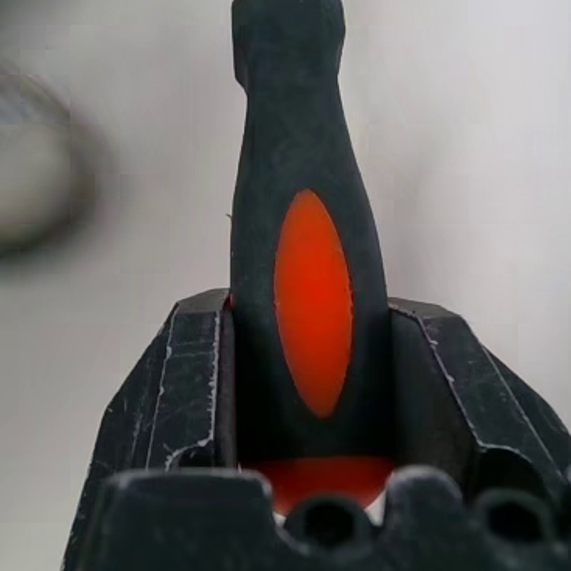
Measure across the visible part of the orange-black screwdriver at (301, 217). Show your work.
True size: about 2.0 cm
Edge pixels: (232, 220), (371, 214)
Apparent size = sqrt((371 - 232)^2 + (220 - 214)^2) = 139 px
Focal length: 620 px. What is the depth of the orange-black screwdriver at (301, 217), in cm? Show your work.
Depth = focal length * true size / apparent size = 620 * 2.0 / 139 = 8.9 cm
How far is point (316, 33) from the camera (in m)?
0.098
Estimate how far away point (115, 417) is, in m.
0.067
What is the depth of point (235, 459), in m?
0.068
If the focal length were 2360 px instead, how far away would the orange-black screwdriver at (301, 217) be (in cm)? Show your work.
Depth = focal length * true size / apparent size = 2360 * 2.0 / 139 = 34.0 cm
